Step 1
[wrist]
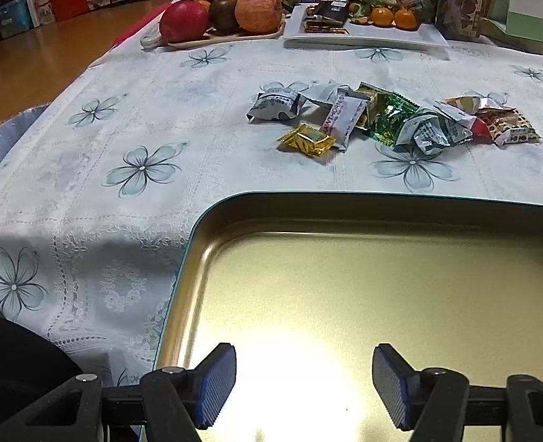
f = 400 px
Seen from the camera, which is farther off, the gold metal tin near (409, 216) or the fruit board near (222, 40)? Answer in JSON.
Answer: {"answer": "fruit board"}
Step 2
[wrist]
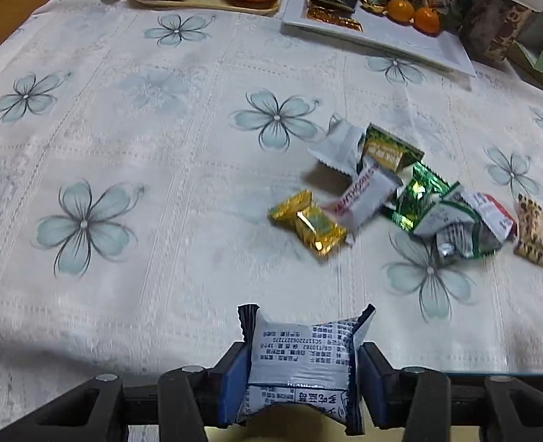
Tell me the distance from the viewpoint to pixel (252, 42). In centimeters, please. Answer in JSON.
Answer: {"answer_cm": 41.0}
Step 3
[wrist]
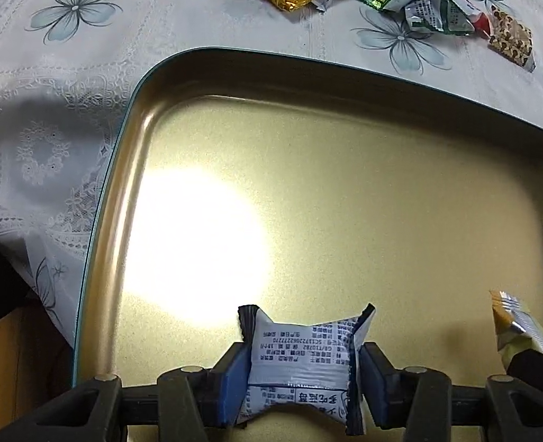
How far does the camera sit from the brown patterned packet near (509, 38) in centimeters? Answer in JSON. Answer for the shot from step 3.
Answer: {"answer_cm": 28.8}
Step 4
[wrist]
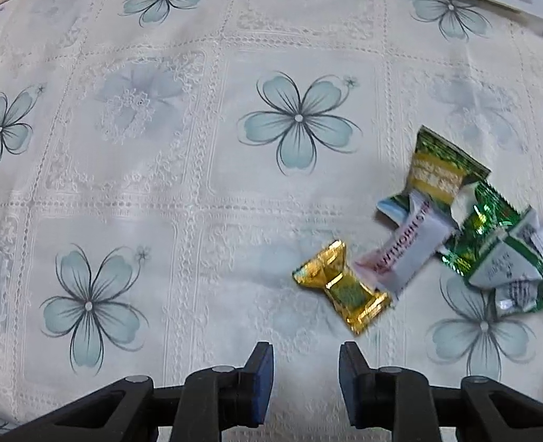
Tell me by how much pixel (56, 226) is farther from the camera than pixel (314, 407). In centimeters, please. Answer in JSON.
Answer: {"answer_cm": 3.7}
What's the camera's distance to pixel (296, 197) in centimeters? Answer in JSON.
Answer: {"answer_cm": 24.8}
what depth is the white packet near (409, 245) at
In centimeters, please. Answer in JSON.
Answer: {"answer_cm": 21.4}
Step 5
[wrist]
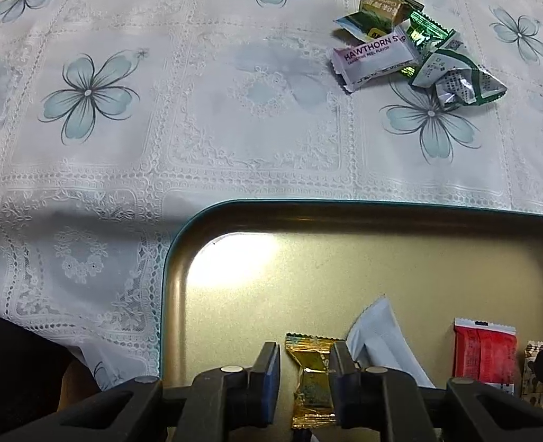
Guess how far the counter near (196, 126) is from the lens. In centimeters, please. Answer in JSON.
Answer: {"answer_cm": 25.7}
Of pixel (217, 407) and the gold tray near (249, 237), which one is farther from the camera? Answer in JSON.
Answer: {"answer": "gold tray near (249, 237)"}
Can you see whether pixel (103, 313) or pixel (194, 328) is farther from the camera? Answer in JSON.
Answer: {"answer": "pixel (103, 313)"}
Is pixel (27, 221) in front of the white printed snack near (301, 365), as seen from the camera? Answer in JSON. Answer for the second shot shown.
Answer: {"answer": false}
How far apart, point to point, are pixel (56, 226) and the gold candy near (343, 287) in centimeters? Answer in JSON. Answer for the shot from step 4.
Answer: {"answer_cm": 19.8}
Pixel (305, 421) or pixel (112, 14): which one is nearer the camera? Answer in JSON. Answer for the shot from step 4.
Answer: {"answer": "pixel (305, 421)"}
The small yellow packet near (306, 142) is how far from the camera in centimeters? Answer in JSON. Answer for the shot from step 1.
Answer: {"answer_cm": 35.1}
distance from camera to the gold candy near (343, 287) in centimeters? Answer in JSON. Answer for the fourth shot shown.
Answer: {"answer_cm": 21.8}
